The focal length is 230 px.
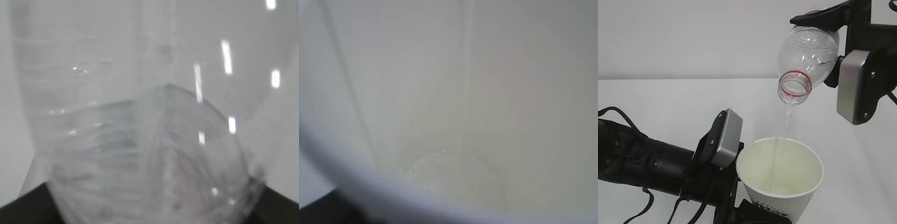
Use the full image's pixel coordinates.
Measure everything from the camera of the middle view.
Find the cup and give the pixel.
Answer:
[448, 93]

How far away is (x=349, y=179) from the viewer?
13.0 cm
